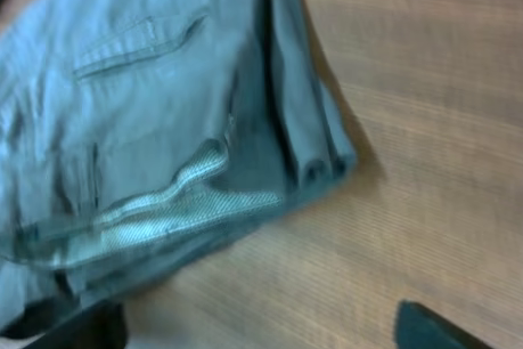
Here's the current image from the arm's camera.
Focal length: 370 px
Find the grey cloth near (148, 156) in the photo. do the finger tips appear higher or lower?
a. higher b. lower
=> b
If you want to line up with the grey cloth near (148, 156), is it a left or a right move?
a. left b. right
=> a
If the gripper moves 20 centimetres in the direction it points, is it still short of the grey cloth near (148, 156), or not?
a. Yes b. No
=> b
